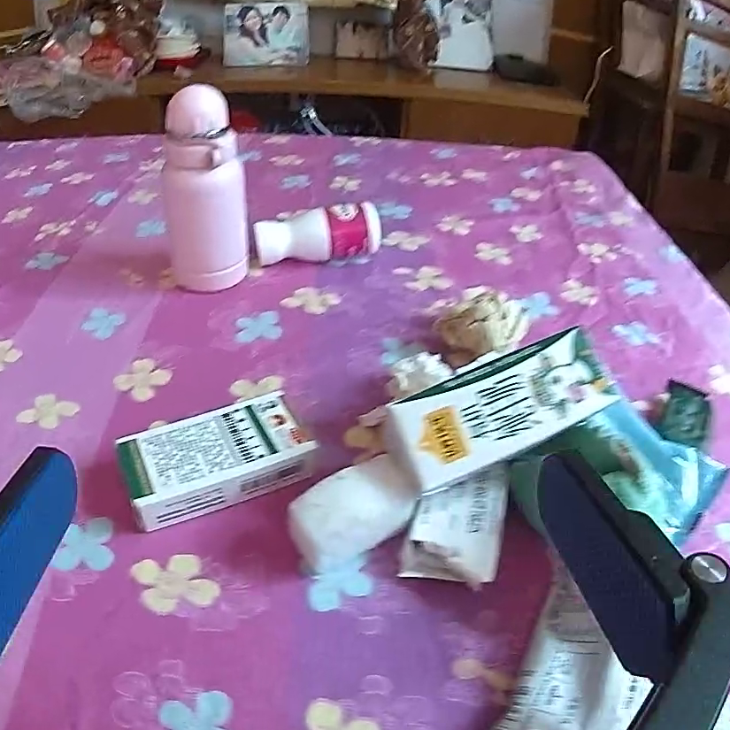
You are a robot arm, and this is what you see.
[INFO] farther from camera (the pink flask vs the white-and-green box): The pink flask.
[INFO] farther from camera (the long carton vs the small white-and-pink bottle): The small white-and-pink bottle.
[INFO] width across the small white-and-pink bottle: 0.049 metres.
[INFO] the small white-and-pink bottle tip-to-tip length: 0.114 metres.
